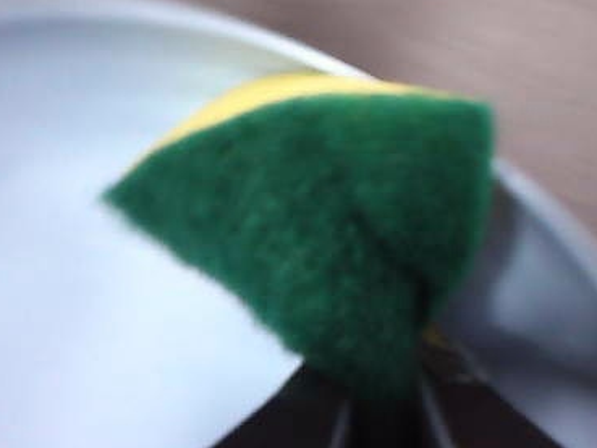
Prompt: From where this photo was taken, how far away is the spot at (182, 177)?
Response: 4.3 inches from the camera.

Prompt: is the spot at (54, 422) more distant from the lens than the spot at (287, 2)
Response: no

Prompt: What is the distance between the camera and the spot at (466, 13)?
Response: 12.8 inches.

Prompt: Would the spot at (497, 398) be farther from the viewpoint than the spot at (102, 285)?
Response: no

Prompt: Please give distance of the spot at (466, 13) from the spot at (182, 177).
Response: Looks like 10.0 inches.

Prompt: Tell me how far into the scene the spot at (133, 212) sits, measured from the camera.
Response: Approximately 4.6 inches.

